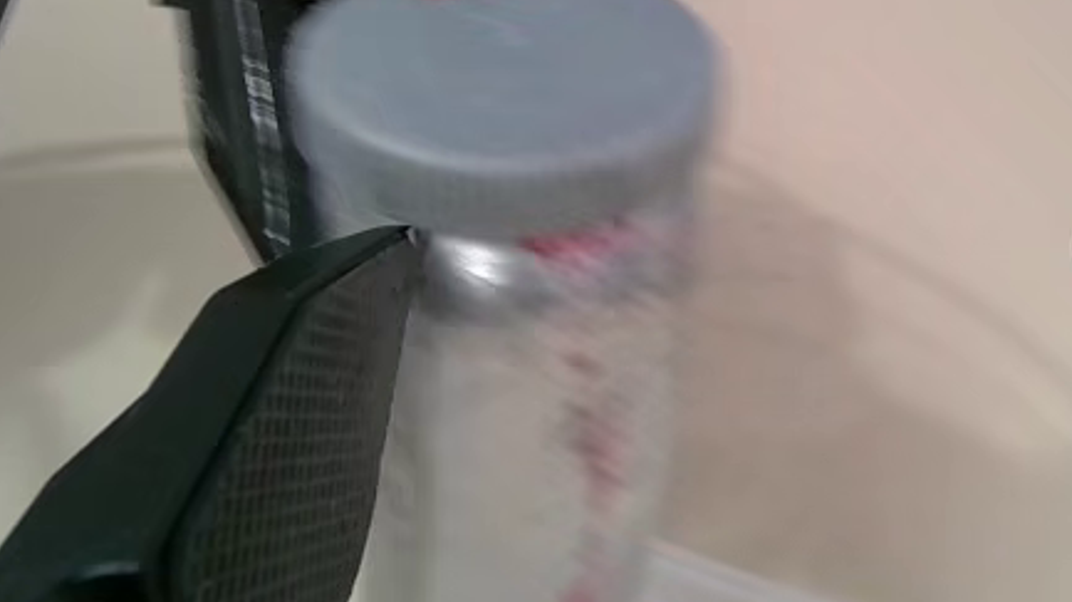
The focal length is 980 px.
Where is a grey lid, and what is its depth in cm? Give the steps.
Position in the image: (486, 95)
Edges: (289, 84), (714, 107)
Size in pixels = √((714 - 289)² + (107 - 84)²) = 426 px
Real size ≈ 5.0 cm
Depth = focal length × real size / size in pixels = 980 × 5.0 / 426 = 11.5 cm
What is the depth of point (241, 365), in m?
0.068
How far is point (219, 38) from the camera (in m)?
0.136
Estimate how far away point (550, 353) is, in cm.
11.4
